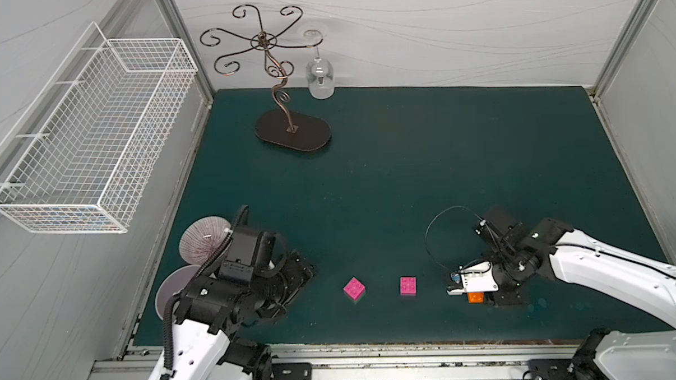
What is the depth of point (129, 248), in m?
0.886
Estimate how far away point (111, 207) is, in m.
0.575
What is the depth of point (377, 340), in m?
0.800
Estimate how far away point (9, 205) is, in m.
0.571
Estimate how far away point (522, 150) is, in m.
1.113
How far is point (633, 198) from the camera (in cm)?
102.3
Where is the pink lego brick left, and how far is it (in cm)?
(355, 289), 82.8 cm
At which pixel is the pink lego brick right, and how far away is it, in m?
(407, 285), 0.851 m
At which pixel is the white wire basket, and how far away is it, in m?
(82, 158), 0.692 m
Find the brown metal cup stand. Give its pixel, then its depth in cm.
(283, 128), 111.6 cm
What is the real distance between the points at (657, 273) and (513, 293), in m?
0.295
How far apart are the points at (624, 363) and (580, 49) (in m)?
0.828
